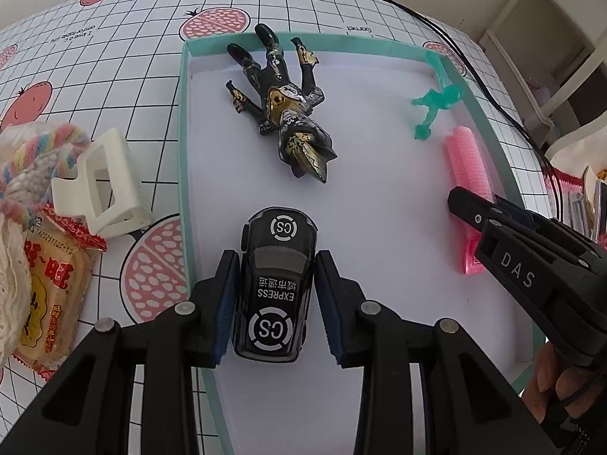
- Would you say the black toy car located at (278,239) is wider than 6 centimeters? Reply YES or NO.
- NO.
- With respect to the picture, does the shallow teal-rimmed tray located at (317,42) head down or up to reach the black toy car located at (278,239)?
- Down.
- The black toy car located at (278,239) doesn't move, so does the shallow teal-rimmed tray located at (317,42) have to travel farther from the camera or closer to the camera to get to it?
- Closer.
